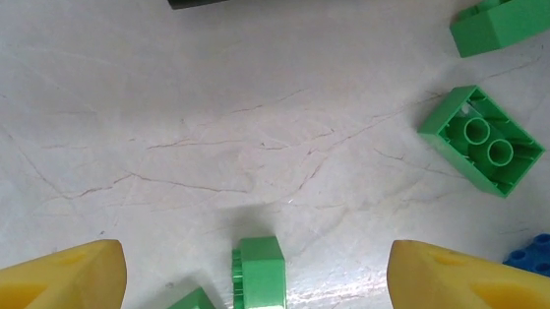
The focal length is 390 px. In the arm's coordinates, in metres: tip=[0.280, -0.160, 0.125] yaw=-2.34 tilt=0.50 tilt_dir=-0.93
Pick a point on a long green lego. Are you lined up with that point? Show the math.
Long green lego: pixel (258, 267)
Spot straight below the gripper: (237, 192)
Offset right in the image ~ 0.008 m
Offset up in the image ~ -0.028 m
Image right, in the arm's axes = (cos(yaw), sin(yaw)) = (cos(-2.34), sin(-2.34)) = (-0.696, -0.718)
Image up, in the arm's axes = (-sin(yaw), cos(yaw)) = (0.718, -0.696)
Move = offset right * image right + offset up * image up = 0.008 * (-0.696, -0.718) + (-0.028) * (0.718, -0.696) = (-0.026, 0.014) m
New position = tip + move = (0.280, -0.160) + (-0.026, 0.014) = (0.254, -0.146) m
Distance to move = sqrt((-0.026)**2 + 0.014**2) = 0.030 m
Lined up (within 0.02 m)? 0.030 >= 0.02, so no
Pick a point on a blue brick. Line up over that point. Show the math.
Blue brick: pixel (549, 256)
Spot straight below the gripper: (237, 192)
Offset right in the image ~ 0.156 m
Offset up in the image ~ -0.033 m
Image right, in the arm's axes = (cos(yaw), sin(yaw)) = (cos(-2.34), sin(-2.34)) = (-0.696, -0.718)
Image up, in the arm's axes = (-sin(yaw), cos(yaw)) = (0.718, -0.696)
Move = offset right * image right + offset up * image up = 0.156 * (-0.696, -0.718) + (-0.033) * (0.718, -0.696) = (-0.132, -0.089) m
New position = tip + move = (0.280, -0.160) + (-0.132, -0.089) = (0.148, -0.249) m
Distance to move = sqrt((-0.132)**2 + (-0.089)**2) = 0.159 m
Lined up before moving (within 0.02 m)? 0.159 >= 0.02, so no
